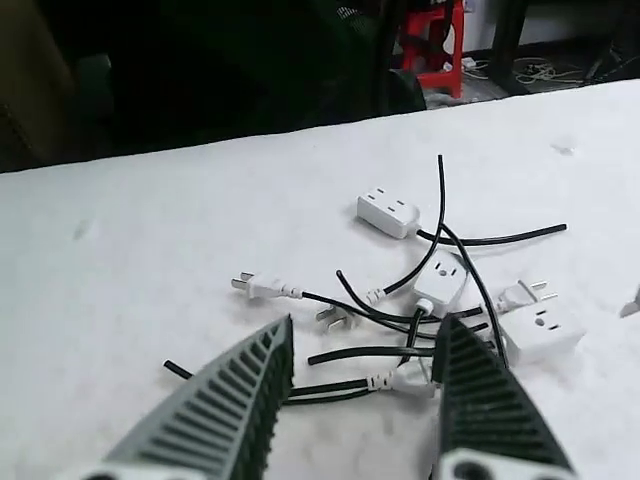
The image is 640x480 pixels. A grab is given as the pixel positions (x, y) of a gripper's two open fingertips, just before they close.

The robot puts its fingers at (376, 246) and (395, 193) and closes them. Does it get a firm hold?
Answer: Yes

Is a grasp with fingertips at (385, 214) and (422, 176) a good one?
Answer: No

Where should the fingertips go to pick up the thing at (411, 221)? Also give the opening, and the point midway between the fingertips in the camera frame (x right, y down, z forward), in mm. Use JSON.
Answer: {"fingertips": [[364, 239], [405, 196]], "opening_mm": 67, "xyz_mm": [55, -20, 381]}

